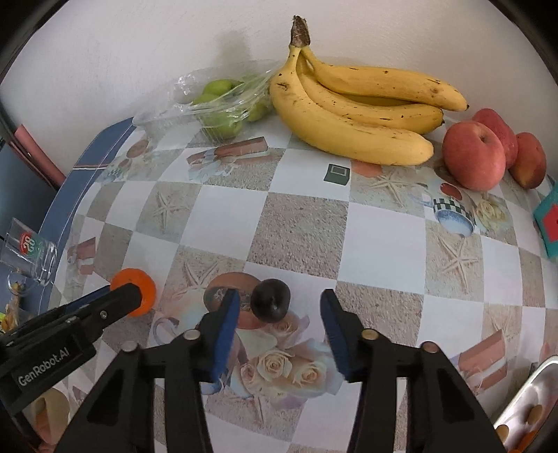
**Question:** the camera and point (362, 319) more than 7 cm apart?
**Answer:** yes

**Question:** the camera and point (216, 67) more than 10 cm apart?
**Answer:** yes

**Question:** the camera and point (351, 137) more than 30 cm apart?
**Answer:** no

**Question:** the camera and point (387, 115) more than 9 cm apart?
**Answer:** yes

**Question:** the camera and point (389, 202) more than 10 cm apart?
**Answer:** yes

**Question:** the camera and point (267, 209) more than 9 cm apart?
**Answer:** yes

